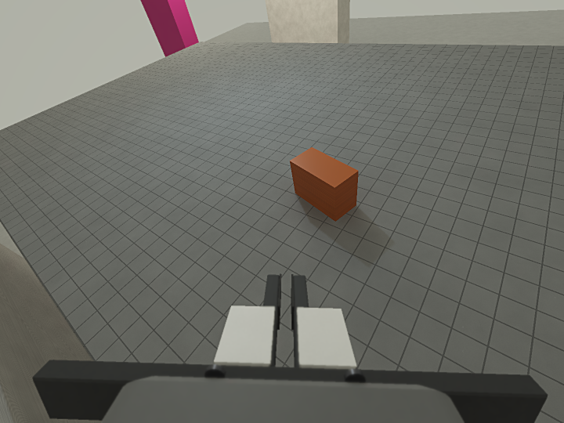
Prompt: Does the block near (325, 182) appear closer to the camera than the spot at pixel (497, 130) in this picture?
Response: yes

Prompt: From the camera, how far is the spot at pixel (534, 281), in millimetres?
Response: 283 millimetres

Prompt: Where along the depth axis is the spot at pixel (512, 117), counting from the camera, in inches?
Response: 19.3 inches

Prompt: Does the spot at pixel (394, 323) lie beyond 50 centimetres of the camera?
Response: no

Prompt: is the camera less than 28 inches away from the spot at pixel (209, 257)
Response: yes

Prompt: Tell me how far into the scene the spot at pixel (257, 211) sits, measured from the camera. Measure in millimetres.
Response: 429 millimetres

